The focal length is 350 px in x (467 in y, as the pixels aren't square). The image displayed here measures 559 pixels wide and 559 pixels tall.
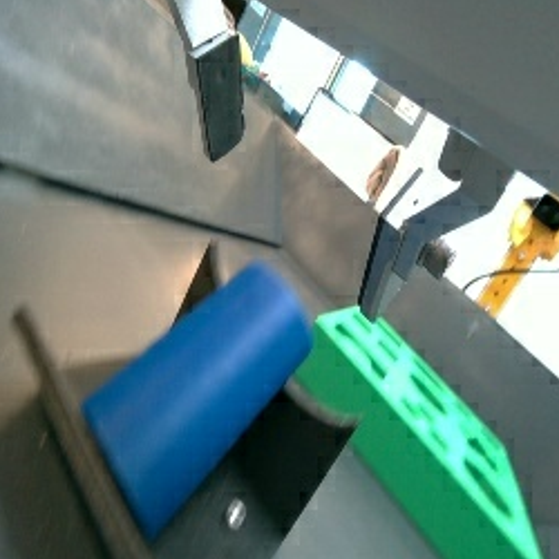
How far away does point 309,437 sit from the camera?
7.29 inches

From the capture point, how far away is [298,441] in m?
0.188

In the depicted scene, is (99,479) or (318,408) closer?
(99,479)

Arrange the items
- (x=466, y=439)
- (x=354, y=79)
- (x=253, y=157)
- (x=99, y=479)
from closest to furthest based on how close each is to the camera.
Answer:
(x=99, y=479) < (x=466, y=439) < (x=253, y=157) < (x=354, y=79)

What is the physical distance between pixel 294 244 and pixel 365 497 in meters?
0.423

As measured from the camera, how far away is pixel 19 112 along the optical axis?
0.280 m

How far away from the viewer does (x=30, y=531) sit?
130 millimetres

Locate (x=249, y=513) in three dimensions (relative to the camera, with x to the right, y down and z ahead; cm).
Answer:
(-1.7, 9.6, 19.0)

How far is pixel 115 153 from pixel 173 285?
0.130 meters

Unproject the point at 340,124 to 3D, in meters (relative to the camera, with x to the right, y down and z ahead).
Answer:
(0.433, -0.824, 2.459)

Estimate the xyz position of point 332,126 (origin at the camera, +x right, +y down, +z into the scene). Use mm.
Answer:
(373, -818, 2476)

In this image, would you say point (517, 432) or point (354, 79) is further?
point (354, 79)

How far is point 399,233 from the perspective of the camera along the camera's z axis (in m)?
0.106

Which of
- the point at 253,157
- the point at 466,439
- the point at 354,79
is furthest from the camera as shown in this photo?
the point at 354,79

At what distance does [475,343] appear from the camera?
53.9cm

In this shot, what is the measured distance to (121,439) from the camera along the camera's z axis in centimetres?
12.9

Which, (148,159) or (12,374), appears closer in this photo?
(12,374)

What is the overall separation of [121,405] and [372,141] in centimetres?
244.0

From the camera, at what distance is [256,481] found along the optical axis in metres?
0.200

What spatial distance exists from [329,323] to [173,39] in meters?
0.354

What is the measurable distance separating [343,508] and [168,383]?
17.3cm

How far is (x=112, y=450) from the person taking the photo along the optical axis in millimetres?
127

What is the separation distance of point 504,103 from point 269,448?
0.173 meters
